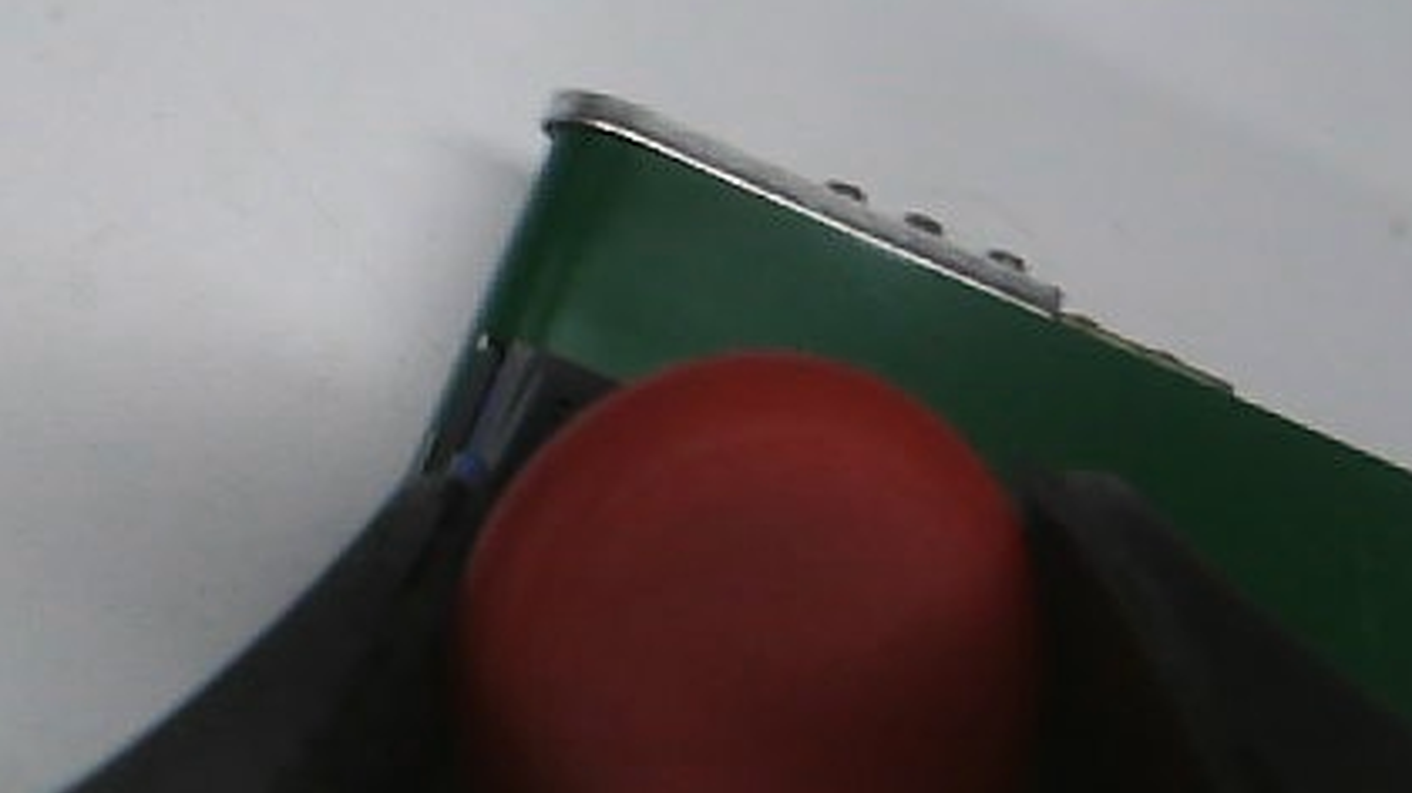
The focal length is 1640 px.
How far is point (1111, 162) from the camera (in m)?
0.333
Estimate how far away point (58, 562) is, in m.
0.268
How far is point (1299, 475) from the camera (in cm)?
25.4
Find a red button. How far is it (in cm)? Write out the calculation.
Pixel: (748, 636)
Endpoints: (455, 668), (1037, 668)
Span in pixels = 1037 − 455 = 582 px
Physical span ≈ 3.7 cm
Depth = focal length × physical span ÷ span in pixels = 1640 × 3.7 ÷ 582 = 10.4 cm
